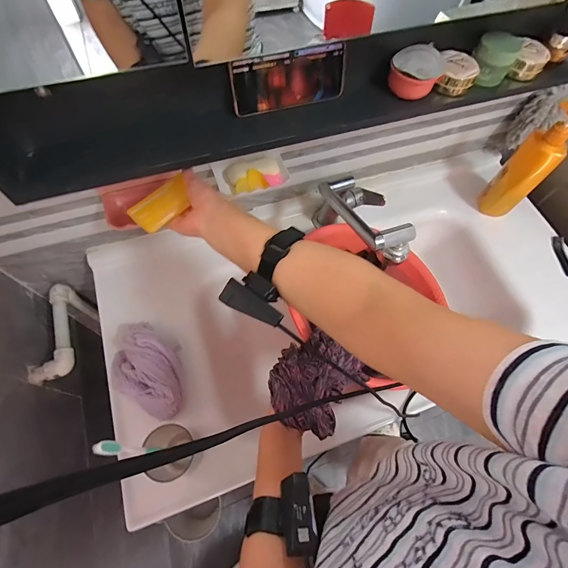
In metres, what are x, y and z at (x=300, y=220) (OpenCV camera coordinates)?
(0.038, -0.147, 0.779)

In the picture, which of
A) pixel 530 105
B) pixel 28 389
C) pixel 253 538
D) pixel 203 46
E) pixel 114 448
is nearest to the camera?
pixel 253 538

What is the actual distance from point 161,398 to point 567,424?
512 mm

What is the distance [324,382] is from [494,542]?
30.7 centimetres

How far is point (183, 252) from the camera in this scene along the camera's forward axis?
0.675 m

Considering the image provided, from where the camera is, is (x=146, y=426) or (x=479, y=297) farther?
(x=479, y=297)

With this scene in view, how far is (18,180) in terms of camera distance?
0.414 meters

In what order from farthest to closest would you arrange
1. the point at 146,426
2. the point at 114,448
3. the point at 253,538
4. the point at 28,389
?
the point at 28,389 > the point at 146,426 > the point at 114,448 > the point at 253,538

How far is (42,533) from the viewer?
1.900 ft

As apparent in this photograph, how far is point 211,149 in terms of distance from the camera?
64.6 cm

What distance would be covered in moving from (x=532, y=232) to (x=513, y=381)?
0.767 meters

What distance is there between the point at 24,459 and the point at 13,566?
0.156 metres

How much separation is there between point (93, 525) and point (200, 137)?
2.844ft

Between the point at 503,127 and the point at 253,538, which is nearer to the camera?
the point at 253,538

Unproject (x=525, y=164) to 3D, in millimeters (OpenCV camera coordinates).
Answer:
(500, -247, 690)

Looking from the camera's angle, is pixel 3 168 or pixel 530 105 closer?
pixel 3 168

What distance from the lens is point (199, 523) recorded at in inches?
46.80

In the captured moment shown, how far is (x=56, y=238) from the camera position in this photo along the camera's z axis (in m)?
0.654

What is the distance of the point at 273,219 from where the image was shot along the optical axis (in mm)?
762

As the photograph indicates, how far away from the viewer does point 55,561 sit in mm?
590

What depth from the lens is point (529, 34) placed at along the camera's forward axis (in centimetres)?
56.8

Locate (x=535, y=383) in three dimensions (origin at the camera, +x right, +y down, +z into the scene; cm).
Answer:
(14.6, 5.8, 19.4)

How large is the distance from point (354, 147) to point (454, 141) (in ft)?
0.934
